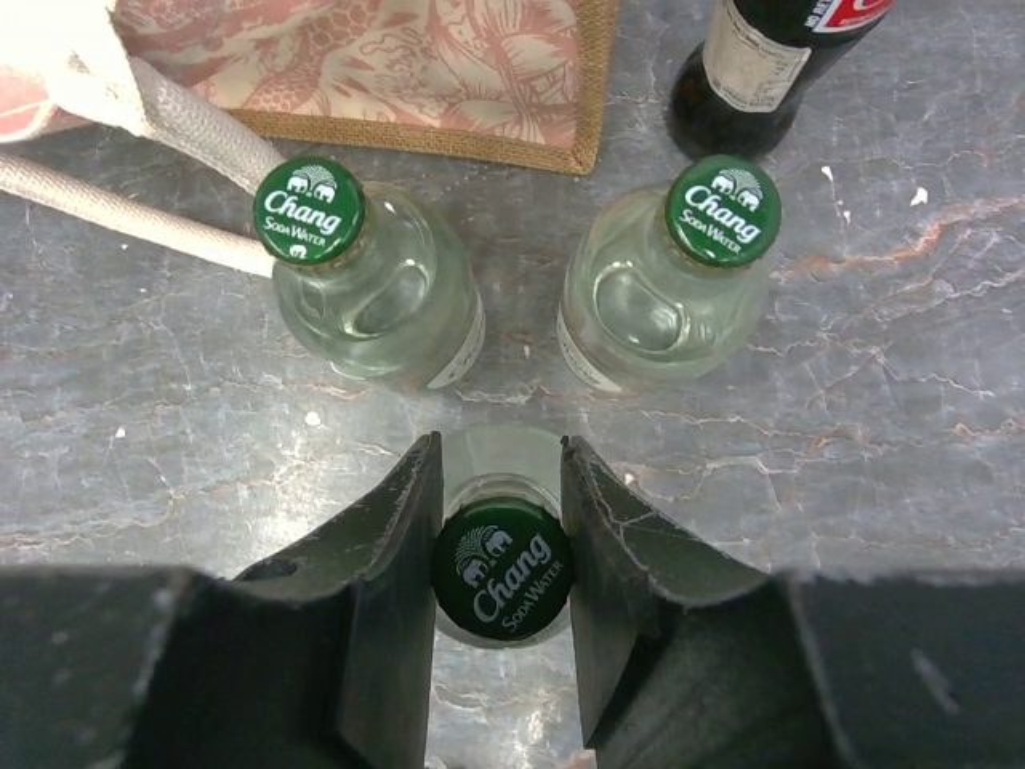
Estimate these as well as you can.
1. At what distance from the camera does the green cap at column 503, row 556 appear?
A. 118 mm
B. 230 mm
A. 118 mm
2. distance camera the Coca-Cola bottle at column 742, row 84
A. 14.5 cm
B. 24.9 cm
B. 24.9 cm
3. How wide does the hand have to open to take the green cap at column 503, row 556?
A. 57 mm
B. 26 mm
B. 26 mm
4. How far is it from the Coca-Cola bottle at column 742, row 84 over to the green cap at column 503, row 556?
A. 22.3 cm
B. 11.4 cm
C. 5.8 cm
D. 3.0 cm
A. 22.3 cm
